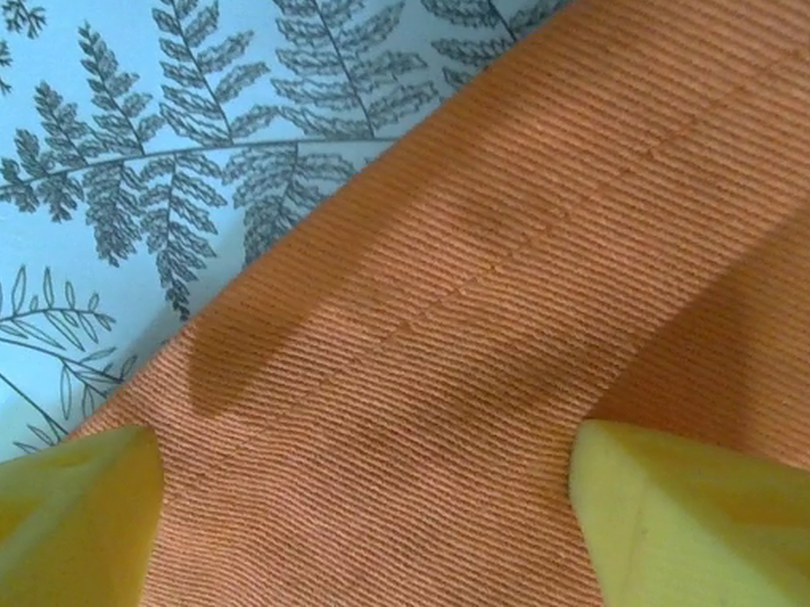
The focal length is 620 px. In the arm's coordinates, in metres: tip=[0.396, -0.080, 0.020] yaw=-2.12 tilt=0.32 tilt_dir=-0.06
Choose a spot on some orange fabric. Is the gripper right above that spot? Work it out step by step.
Orange fabric: pixel (615, 233)
Going straight down, the gripper lands at: (367, 446)
Offset right in the picture ≈ 0.034 m
Offset up in the picture ≈ 0.034 m
Picture right, in the arm's axes = (cos(yaw), sin(yaw)) = (cos(-2.12), sin(-2.12)) = (-0.522, -0.853)
Picture up, in the arm's axes = (-sin(yaw), cos(yaw)) = (0.853, -0.522)
Move = offset right × picture right + offset up × picture up = 0.034 × (-0.522, -0.853) + 0.034 × (0.853, -0.522) = (0.011, -0.047) m
New position = tip + move = (0.396, -0.080) + (0.011, -0.047) = (0.407, -0.127) m
Length of the move = √(0.011² + (-0.047)²) = 0.048 m
Lined up (within 0.02 m)? 0.048 ≥ 0.02, so no
